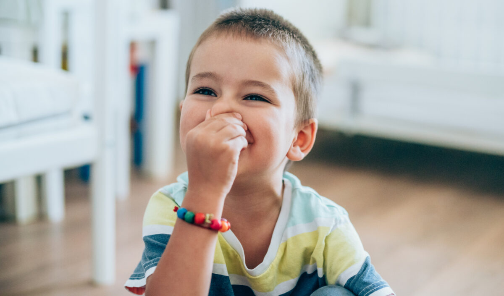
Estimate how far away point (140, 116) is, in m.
1.928
